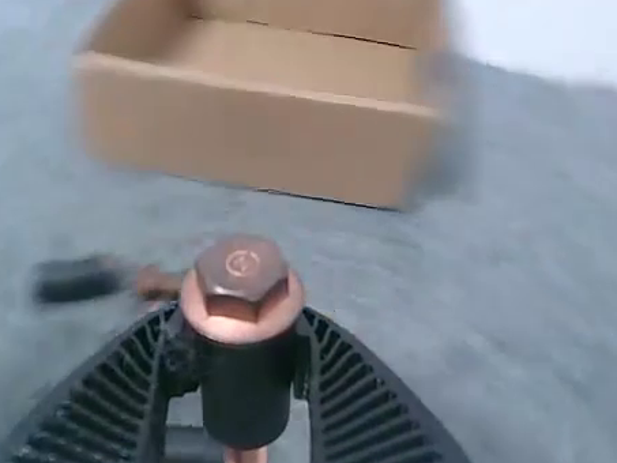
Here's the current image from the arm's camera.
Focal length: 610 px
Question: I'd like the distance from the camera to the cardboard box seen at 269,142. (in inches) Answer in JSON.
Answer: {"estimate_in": 12.7}

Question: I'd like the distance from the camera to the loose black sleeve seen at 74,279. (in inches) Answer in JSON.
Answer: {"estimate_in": 11.0}

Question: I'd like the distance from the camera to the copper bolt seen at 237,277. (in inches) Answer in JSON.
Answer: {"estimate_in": 4.0}

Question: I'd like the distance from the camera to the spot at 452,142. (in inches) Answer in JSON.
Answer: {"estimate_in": 15.7}

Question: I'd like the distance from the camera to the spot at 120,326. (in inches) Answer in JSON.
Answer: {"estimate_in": 10.9}

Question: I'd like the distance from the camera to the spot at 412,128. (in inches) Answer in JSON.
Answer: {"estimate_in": 11.9}

